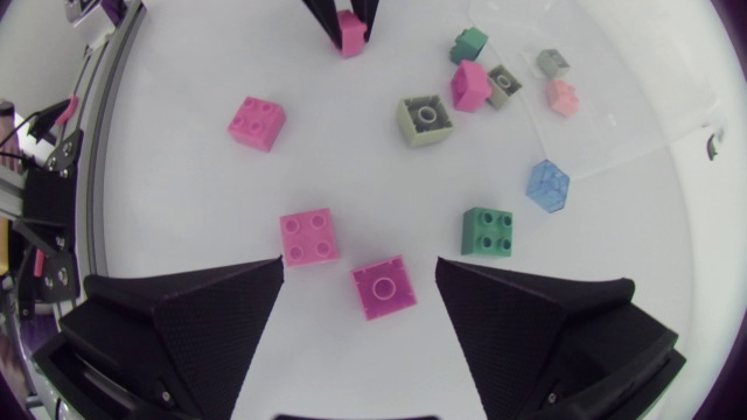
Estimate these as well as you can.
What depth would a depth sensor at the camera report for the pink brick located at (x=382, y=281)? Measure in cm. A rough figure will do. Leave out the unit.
15
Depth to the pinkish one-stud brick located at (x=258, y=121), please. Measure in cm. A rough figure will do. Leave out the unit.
17
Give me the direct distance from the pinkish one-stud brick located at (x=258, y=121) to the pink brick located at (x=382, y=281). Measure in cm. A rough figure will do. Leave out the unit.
13
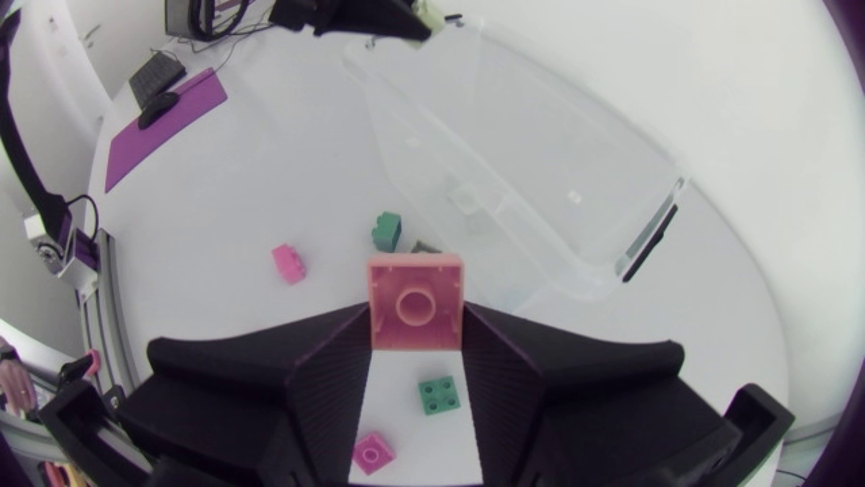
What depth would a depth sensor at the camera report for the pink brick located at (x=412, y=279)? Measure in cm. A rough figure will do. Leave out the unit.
10
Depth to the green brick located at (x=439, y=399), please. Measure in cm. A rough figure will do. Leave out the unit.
24
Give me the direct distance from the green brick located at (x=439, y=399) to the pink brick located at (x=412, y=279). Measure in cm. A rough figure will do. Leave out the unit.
19
